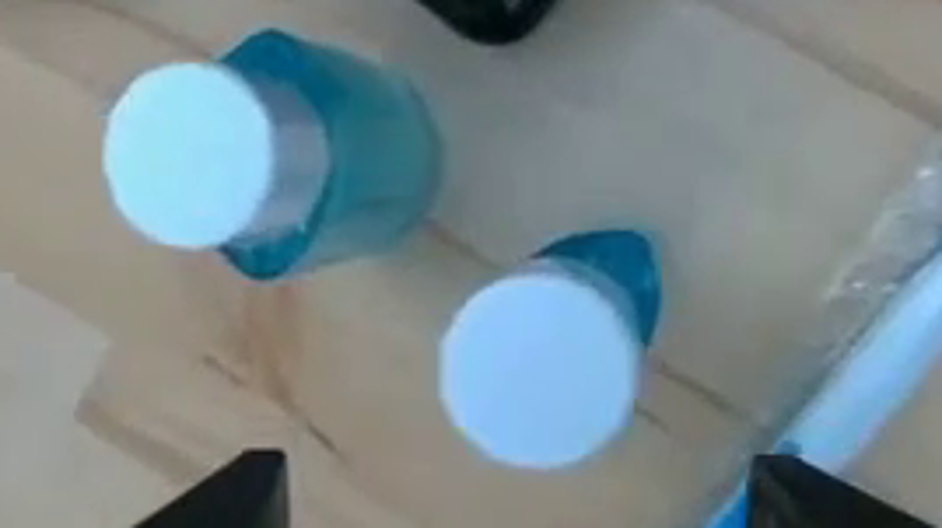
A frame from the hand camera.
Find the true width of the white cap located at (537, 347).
2.2cm.
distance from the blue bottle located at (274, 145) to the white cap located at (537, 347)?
3.9cm.
